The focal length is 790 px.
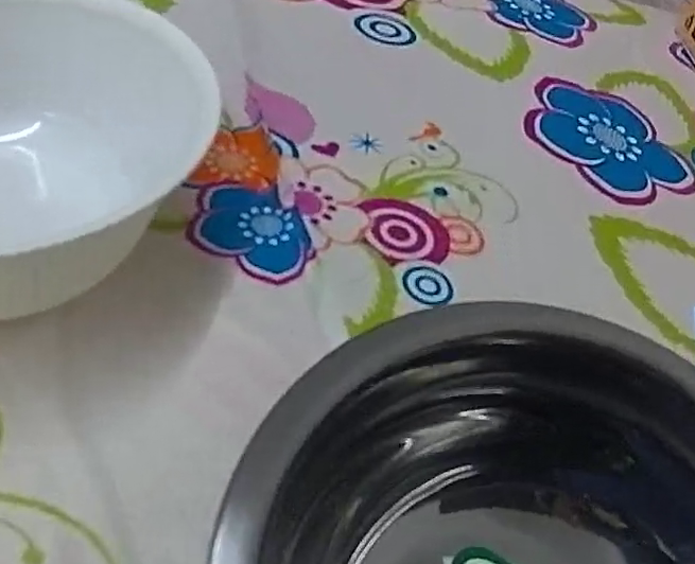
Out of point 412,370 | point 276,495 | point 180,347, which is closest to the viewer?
point 276,495

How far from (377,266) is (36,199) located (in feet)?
0.339

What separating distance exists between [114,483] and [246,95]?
0.160m

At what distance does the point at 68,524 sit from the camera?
0.523 ft

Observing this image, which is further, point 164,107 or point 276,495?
point 164,107

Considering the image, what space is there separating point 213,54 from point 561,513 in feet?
0.693

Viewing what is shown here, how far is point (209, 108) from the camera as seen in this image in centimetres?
18.8

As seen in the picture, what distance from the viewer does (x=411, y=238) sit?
0.821ft

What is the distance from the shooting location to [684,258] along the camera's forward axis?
0.945 feet

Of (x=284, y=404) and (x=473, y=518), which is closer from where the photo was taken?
(x=284, y=404)

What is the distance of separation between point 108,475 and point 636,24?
403 mm

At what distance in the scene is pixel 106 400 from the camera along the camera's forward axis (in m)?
0.183

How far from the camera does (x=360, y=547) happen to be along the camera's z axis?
6.26 inches

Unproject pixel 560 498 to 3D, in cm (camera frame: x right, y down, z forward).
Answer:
(5.0, 4.9, 17.5)

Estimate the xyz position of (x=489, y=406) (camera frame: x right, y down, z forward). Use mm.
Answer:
(31, 27, 170)

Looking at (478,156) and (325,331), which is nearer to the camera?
(325,331)

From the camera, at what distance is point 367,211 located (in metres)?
0.253

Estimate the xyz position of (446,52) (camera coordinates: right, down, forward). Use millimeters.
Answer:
(44, -103, 341)

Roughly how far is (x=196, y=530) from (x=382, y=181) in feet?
0.461

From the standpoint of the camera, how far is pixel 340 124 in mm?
282

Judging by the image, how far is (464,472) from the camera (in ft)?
0.561

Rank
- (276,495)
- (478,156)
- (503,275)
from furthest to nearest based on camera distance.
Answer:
1. (478,156)
2. (503,275)
3. (276,495)

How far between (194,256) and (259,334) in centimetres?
3.2
